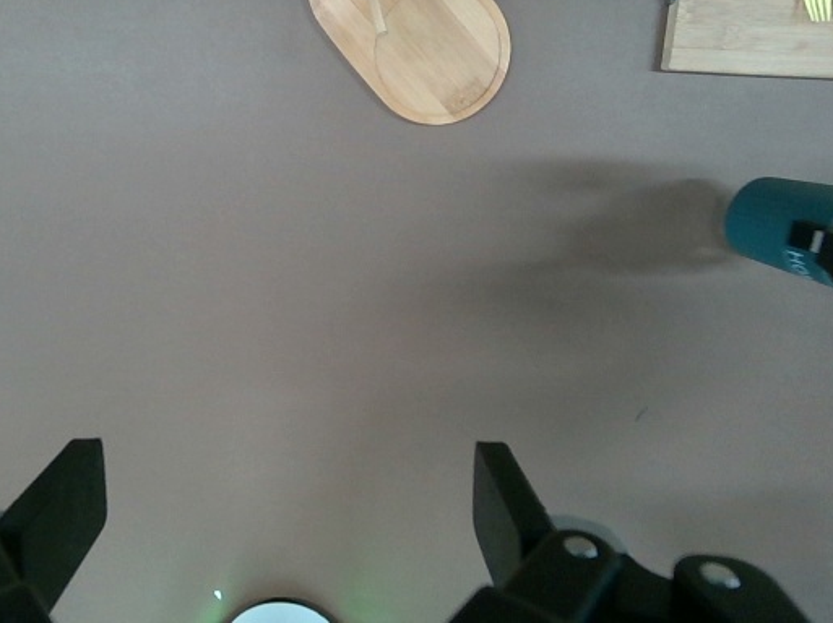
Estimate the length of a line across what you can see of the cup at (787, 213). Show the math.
Actual size ~ 8.1 cm
Edges: (781, 269), (792, 180)
Apparent size = sqrt((792 - 781)**2 + (269 - 180)**2) = 90 px
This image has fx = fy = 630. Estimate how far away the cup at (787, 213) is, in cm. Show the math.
Depth = focal length * actual size / apparent size = 630 * 8.1 / 90 = 56.7 cm
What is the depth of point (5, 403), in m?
0.683
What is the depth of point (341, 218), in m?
0.638
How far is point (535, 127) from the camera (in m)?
0.618
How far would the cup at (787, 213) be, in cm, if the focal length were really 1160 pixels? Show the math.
Depth = focal length * actual size / apparent size = 1160 * 8.1 / 90 = 104.4 cm
